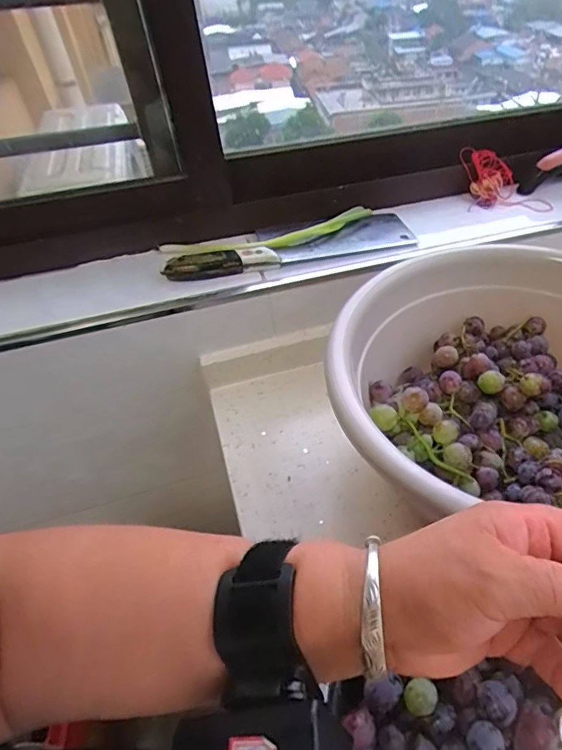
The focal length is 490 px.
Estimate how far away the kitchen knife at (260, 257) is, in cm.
59.4
